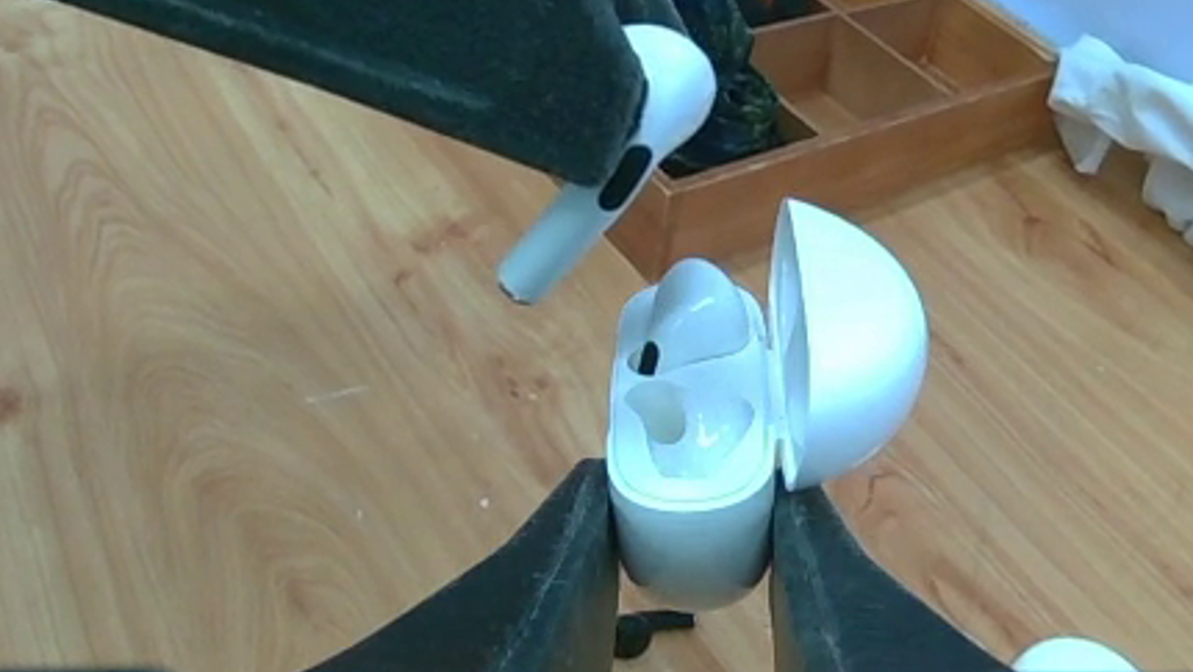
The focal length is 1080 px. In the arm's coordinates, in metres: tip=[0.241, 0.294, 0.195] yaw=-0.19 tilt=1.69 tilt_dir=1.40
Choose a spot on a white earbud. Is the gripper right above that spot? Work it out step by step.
White earbud: pixel (700, 323)
Going straight down, the gripper lands at: (696, 492)
Gap right in the picture ~ -0.003 m
Gap up in the picture ~ 0.012 m
Picture right, in the arm's axes = (cos(yaw), sin(yaw)) = (cos(-0.19), sin(-0.19)) = (0.982, -0.189)
Picture up, in the arm's axes = (-sin(yaw), cos(yaw)) = (0.189, 0.982)
Move = gap right * picture right + gap up * picture up = -0.003 * (0.982, -0.189) + 0.012 * (0.189, 0.982) = (-0.001, 0.012) m
Target = tip + move = (0.241, 0.294) + (-0.001, 0.012) = (0.240, 0.306) m
Distance to move = sqrt((-0.001)**2 + 0.012**2) = 0.012 m
Lined up (within 0.02 m)? 0.012 < 0.02, so yes
